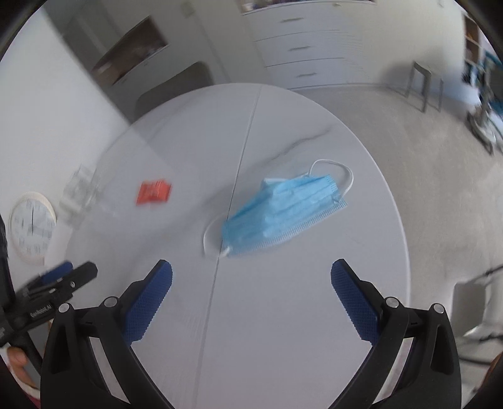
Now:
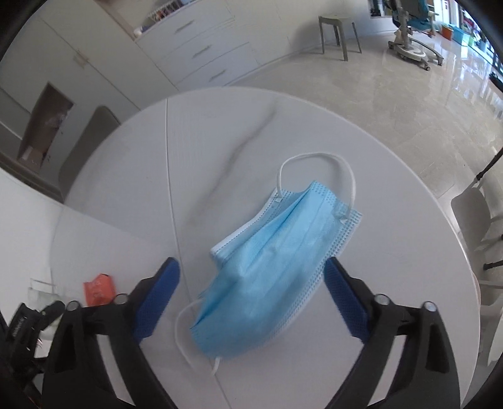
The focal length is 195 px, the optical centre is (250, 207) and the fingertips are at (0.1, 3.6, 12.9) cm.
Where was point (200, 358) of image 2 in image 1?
[214, 249]
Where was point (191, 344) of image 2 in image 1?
[214, 238]
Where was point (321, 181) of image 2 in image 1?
[332, 176]
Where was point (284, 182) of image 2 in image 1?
[313, 170]
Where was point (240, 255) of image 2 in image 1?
[276, 186]
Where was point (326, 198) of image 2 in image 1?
[331, 185]
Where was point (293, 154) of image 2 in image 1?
[327, 158]
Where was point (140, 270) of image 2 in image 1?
[199, 187]
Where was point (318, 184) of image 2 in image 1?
[330, 177]
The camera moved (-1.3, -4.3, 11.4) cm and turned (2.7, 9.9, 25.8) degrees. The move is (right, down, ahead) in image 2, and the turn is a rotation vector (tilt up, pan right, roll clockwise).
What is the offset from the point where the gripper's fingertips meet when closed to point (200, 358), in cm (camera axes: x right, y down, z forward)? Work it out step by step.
In image 1: (214, 249)
Lens distortion: too large to triangulate
Depth ≈ 13.6 cm
Right of the camera ≈ -4.7 cm
Down from the camera ≈ 14.0 cm
From the fingertips = (right, down, depth) - fingertips = (-4.7, 14.0, 13.6) - (0.1, 3.6, 12.9) = (-4.8, 10.4, 0.7) cm
If I closed now, would that point be between the fingertips? no
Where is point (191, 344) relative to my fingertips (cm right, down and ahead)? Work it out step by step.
In image 1: (214, 238)
Lens distortion: too large to triangulate
Depth ≈ 14.4 cm
Right of the camera ≈ -5.6 cm
Down from the camera ≈ 13.0 cm
From the fingertips = (right, down, depth) - fingertips = (-5.6, 13.0, 14.4) - (0.1, 3.6, 12.9) = (-5.7, 9.4, 1.5) cm
If I closed now, would that point be between the fingertips? no
